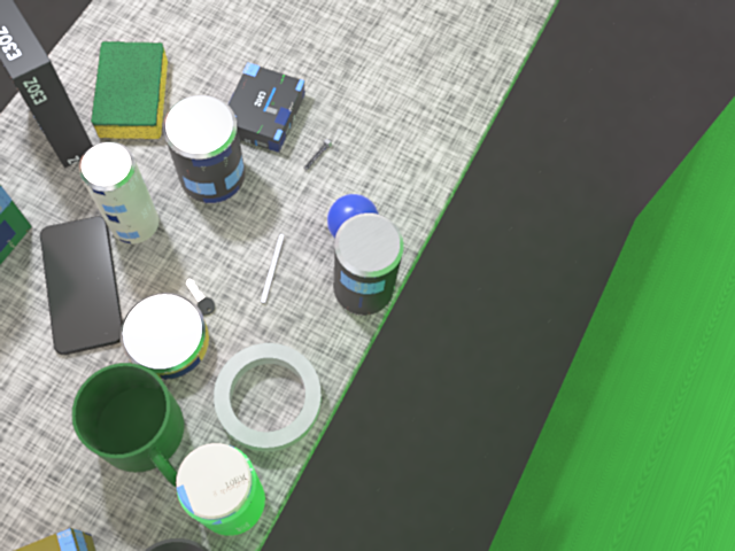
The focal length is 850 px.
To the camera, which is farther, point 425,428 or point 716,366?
point 425,428

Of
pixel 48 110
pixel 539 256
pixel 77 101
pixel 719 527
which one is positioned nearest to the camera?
pixel 719 527

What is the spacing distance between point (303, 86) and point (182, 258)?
246 millimetres

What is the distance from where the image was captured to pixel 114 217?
33.64 inches

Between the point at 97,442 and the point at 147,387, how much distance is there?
2.84 inches

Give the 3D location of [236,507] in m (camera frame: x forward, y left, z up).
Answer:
(0.684, 0.106, -0.188)

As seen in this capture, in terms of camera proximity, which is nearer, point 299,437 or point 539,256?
point 299,437

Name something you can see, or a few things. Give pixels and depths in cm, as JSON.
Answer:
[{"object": "mug", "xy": [129, 419], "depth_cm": 84.8}, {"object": "sponge", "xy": [130, 90], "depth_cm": 95.3}, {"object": "can", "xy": [366, 263], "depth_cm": 79.5}]

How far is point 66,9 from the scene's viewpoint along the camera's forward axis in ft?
6.65

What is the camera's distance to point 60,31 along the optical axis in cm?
200.3

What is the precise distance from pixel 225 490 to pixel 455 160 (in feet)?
1.56

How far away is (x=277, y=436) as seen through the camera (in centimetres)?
82.9

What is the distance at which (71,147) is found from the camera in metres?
0.93

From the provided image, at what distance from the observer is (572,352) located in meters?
1.77

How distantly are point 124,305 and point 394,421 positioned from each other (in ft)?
2.97

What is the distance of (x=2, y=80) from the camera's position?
1946 mm

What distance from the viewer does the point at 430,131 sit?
3.253 ft

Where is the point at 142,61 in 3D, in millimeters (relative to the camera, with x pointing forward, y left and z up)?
(967, 257, 245)
